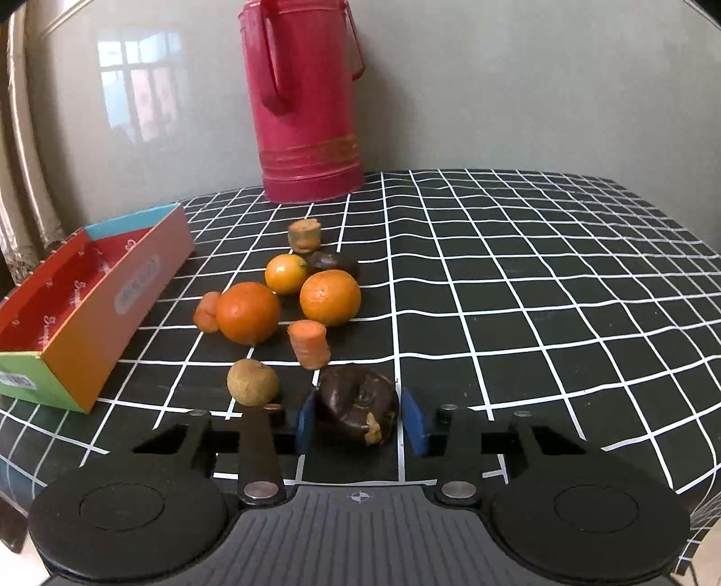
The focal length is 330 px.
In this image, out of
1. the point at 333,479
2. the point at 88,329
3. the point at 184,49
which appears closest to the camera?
the point at 333,479

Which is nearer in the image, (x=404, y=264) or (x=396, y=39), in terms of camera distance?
(x=404, y=264)

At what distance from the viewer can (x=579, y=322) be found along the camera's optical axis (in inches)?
7.79

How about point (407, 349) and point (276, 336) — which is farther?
point (276, 336)

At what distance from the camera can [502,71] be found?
0.41m

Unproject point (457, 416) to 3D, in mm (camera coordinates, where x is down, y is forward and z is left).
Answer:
(29, 90, -28)

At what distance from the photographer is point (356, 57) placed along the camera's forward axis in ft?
1.33

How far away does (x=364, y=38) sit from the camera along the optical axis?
0.40 m

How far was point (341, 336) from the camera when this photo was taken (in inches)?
8.32

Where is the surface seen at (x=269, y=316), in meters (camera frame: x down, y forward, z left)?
(0.002, 0.200, 0.055)

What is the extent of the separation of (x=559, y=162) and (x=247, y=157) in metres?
0.56

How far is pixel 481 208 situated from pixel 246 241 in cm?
27.0

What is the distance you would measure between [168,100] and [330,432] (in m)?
0.62

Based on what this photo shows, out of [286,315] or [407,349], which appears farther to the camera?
[286,315]

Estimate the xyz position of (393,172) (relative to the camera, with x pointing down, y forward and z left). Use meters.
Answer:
(-0.222, 0.503, -0.054)

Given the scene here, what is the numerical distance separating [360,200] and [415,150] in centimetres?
18.4

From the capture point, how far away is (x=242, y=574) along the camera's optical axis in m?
0.04

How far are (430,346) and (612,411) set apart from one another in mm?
116

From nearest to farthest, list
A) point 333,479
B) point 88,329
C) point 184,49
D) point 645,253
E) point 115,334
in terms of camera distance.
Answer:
1. point 333,479
2. point 88,329
3. point 115,334
4. point 645,253
5. point 184,49

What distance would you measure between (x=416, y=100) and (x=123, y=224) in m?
0.46

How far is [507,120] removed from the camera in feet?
1.51

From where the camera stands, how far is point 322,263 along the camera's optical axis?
23.2 cm

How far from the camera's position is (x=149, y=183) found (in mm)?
532
